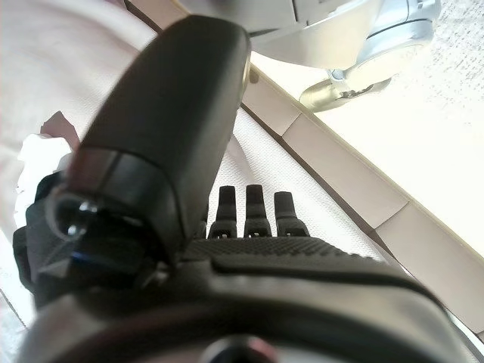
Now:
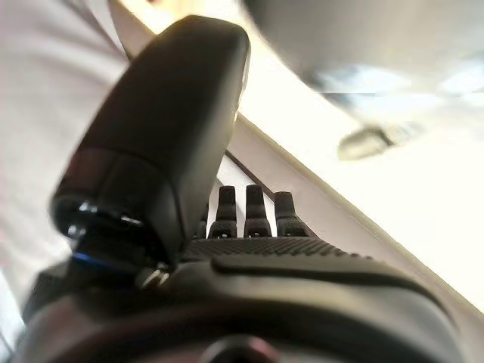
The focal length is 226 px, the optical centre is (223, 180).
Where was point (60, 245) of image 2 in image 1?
hidden
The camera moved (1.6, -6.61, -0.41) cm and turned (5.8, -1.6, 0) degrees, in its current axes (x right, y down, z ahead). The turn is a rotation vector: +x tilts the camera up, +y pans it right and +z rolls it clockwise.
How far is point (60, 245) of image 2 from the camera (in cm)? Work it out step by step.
Match in image 1: hidden, so can't triangulate
Depth ≈ 47.8 cm
